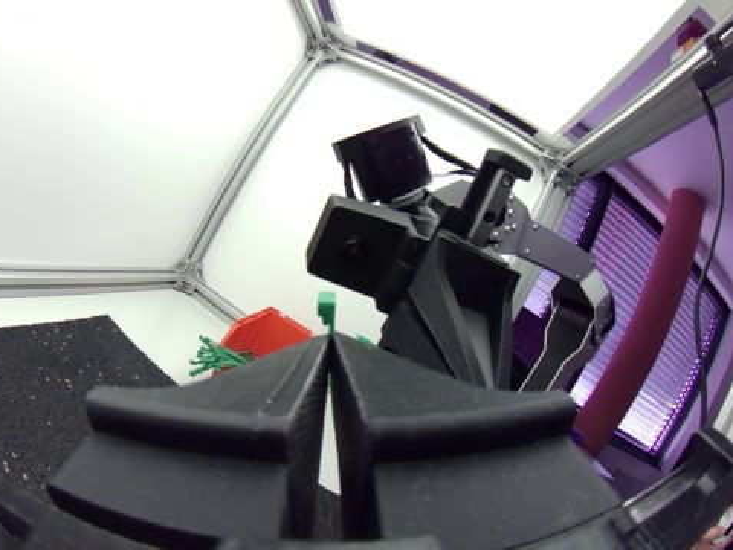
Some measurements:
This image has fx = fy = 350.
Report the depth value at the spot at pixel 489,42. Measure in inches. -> 20.4
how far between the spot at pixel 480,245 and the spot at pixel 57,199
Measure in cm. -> 58.9
